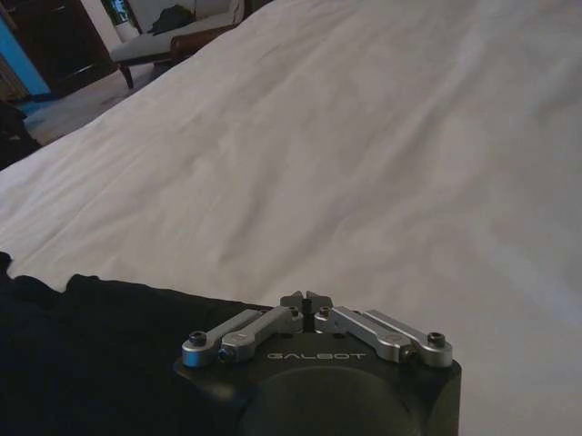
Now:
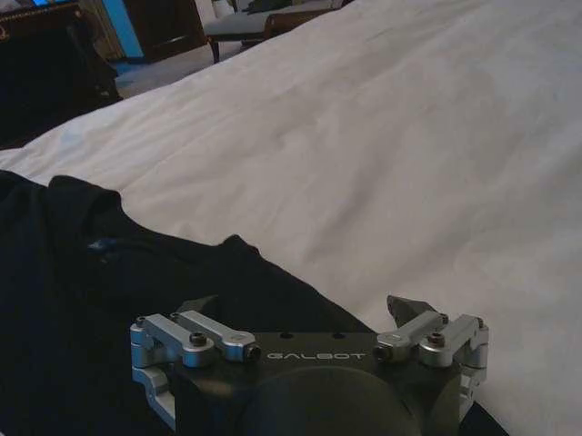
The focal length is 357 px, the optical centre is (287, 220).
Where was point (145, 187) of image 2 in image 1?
[75, 232]
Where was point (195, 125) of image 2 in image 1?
[112, 166]
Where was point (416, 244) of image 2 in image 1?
[301, 235]
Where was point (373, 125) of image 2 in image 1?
[265, 141]
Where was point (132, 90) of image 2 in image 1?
[44, 130]
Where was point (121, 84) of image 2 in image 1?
[31, 124]
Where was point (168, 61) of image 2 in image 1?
[80, 93]
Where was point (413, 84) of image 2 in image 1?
[297, 98]
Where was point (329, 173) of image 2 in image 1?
[232, 189]
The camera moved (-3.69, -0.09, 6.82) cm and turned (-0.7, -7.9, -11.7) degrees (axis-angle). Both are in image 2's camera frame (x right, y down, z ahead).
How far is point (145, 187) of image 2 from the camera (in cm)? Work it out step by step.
Same point in image 1: (75, 232)
Lens distortion: small
Corrected for the turn = (75, 232) rotated by (0.7, 7.9, 11.7) degrees = (139, 191)
Shift in x = 139 − 145 = -6 px, too small to triangulate
Depth ≈ 38.7 cm
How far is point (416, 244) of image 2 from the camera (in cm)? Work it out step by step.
Same point in image 1: (301, 235)
Lens distortion: small
Corrected for the turn = (301, 235) rotated by (0.7, 7.9, 11.7) degrees = (348, 238)
Shift in x = 348 − 416 = -68 px
Pixels from centre = 348 − 287 = 61 px
Depth = (focal length × move right − pixels from centre × move ahead) / shift = (357 × (-3.69) − 61 × 6.82) / (-68) = (-1317.33 − 416.02) / (-68) = -1733.35 / (-68) = 25.5 cm
